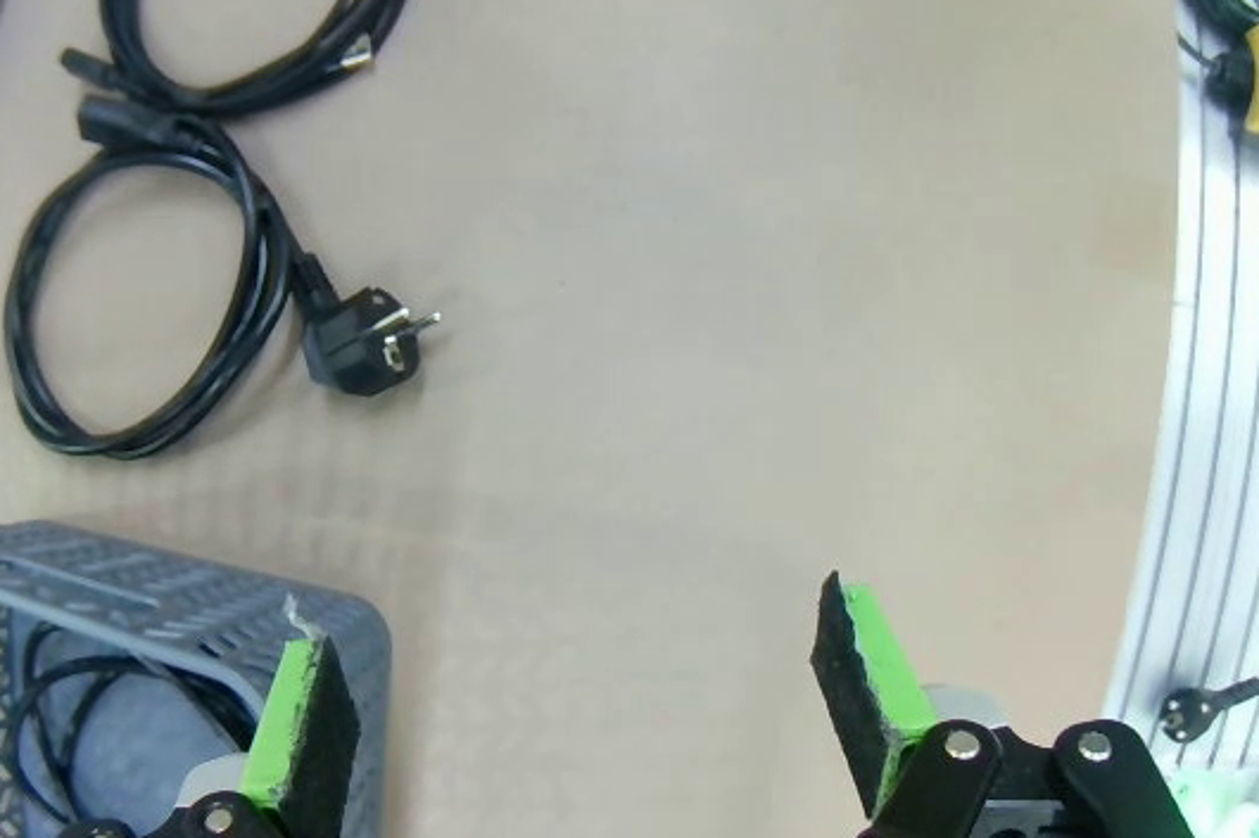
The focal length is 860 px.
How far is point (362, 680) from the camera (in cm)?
30.3
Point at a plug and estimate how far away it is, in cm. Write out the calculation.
Location: (359, 335)
Edge pixels: (325, 386), (371, 287)
Apparent size = √((371 − 325)² + (386 − 287)²) = 109 px
Real size ≈ 4.0 cm
Distance from the camera = focal length × real size / apparent size = 860 × 4.0 / 109 = 31.6 cm
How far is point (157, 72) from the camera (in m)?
0.33
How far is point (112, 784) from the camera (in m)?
0.34
